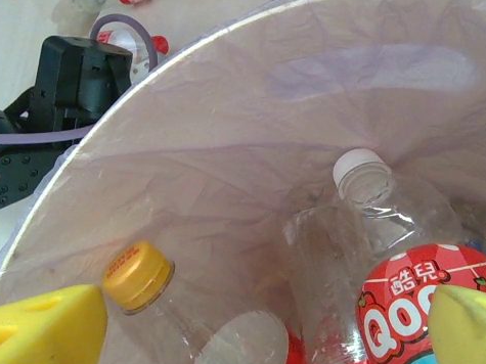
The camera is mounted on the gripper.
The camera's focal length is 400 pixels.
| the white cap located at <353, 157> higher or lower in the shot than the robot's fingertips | higher |
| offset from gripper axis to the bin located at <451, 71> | 3 inches right, 1 inch up |
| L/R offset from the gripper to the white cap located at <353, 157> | 2 inches right |
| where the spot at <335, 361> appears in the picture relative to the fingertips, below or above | below |
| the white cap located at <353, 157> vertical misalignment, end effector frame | 1 inch down |
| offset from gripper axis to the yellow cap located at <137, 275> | 2 inches left / 2 inches down |
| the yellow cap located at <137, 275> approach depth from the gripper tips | 3 inches |
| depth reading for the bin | 6 inches |
